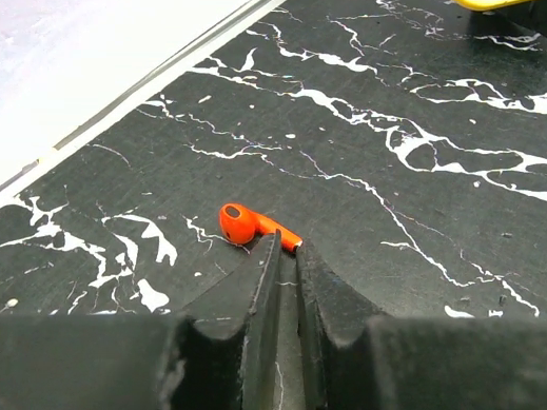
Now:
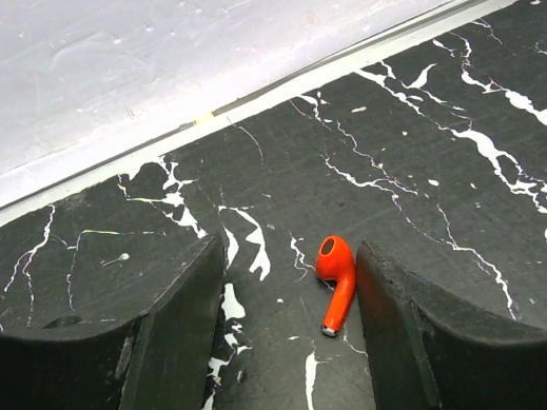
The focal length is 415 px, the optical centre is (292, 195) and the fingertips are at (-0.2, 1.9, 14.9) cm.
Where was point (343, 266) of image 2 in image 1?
[251, 221]
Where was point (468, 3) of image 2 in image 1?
[264, 0]
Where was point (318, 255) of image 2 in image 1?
[225, 221]
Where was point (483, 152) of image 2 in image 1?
[319, 102]
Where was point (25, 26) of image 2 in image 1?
out of view
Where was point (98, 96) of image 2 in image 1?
out of view
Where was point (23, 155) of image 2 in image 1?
out of view
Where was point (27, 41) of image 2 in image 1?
out of view
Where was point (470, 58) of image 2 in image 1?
[282, 37]
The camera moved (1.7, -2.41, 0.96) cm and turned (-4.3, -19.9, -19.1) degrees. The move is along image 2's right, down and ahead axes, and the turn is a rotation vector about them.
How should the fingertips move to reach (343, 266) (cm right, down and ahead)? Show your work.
Same point in image 1: (251, 221)
Lens distortion: small
Corrected for the turn = (251, 221) rotated by (4.3, 19.9, 19.1) degrees = (393, 200)
Shift in y = 200 - 266 = -66 px
Pixels from centre = 200 - 195 = 5 px
Depth = (focal length * move down - pixels from centre * move ahead) / shift = (415 * (-2.41) - 5 * 0.96) / (-66) = (-1000.15 - 4.8) / (-66) = -1004.95 / (-66) = 15.2 cm
Right of the camera = (x - centre x) * depth / focal length = (343 - 292) * 15.2 / 415 = 1.9 cm
Down from the camera = (y - centre y) * depth / focal length = (266 - 195) * 15.2 / 415 = 2.6 cm
Offset = (right, down, depth) - fingertips = (1.9, 2.6, 15.2) - (-0.2, 1.9, 14.9) = (2.1, 0.7, 0.3) cm
Between the fingers? maybe
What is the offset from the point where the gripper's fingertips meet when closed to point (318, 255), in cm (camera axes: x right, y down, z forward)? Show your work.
Same point in image 1: (225, 221)
Lens distortion: small
Corrected for the turn = (225, 221) rotated by (4.3, 19.9, 19.1) degrees = (368, 191)
Shift in y = 191 - 255 = -64 px
Pixels from centre = 191 - 195 = -4 px
Depth = (focal length * move down - pixels from centre * move ahead) / shift = (415 * (-2.41) - (-4) * 0.96) / (-64) = (-1000.15 - (-3.84)) / (-64) = -996.31 / (-64) = 15.6 cm
Right of the camera = (x - centre x) * depth / focal length = (318 - 292) * 15.6 / 415 = 1.0 cm
Down from the camera = (y - centre y) * depth / focal length = (255 - 195) * 15.6 / 415 = 2.3 cm
Offset = (right, down, depth) - fingertips = (1.0, 2.3, 15.6) - (-0.2, 1.9, 14.9) = (1.2, 0.4, 0.7) cm
Between the fingers? yes
